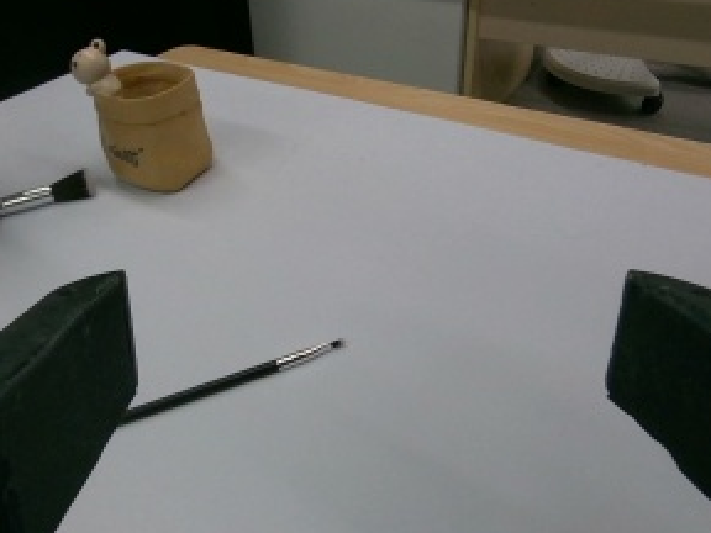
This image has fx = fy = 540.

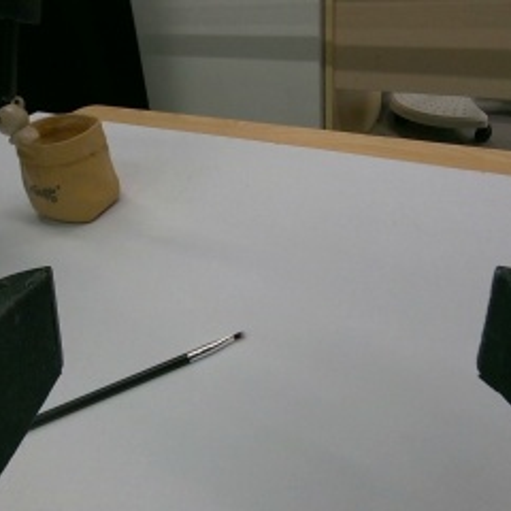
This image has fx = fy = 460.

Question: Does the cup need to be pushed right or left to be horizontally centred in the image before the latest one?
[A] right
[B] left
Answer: A

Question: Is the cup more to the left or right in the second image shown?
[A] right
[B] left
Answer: B

